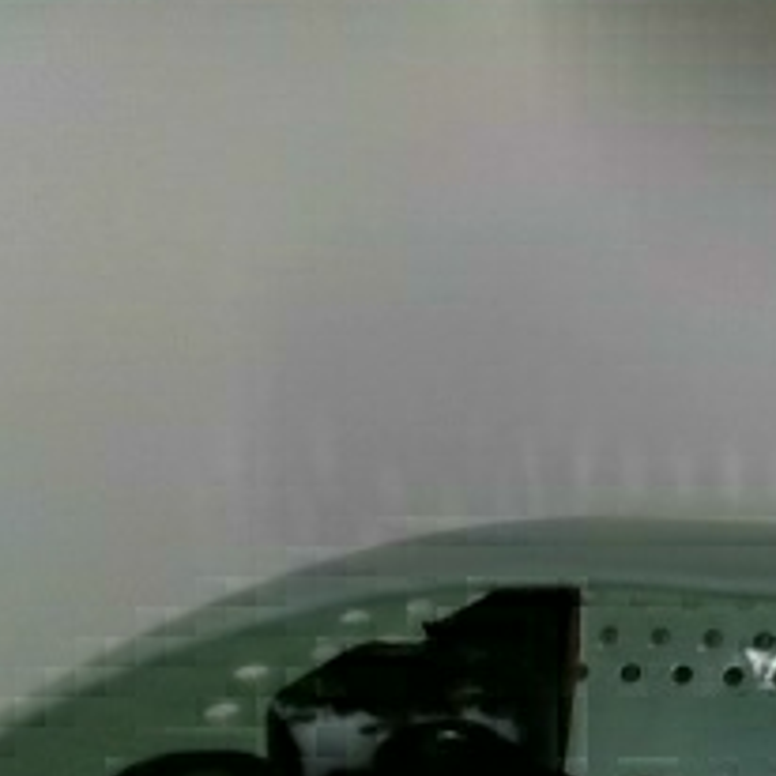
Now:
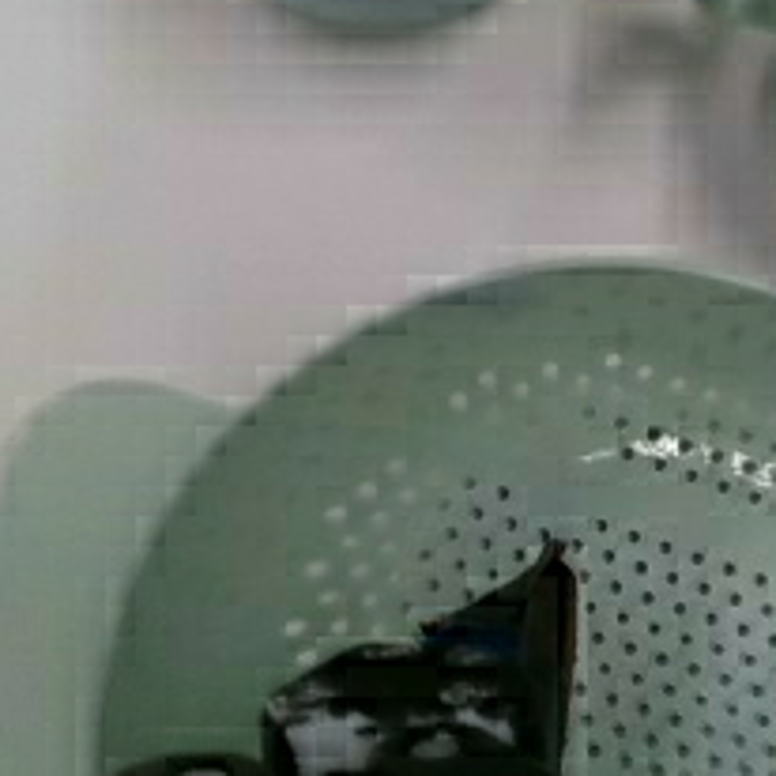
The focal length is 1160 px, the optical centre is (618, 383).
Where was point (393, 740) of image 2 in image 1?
on the gripper
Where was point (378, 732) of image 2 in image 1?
on the gripper
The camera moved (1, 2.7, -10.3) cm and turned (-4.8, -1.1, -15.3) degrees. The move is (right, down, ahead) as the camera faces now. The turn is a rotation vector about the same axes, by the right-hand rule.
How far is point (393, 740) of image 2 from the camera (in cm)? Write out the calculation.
Match in image 1: it moves with the camera, so can't triangulate
Depth by eye ~ 10.2 cm
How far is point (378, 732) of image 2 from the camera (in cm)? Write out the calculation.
Match in image 1: it moves with the camera, so can't triangulate
Depth by eye ~ 10.3 cm
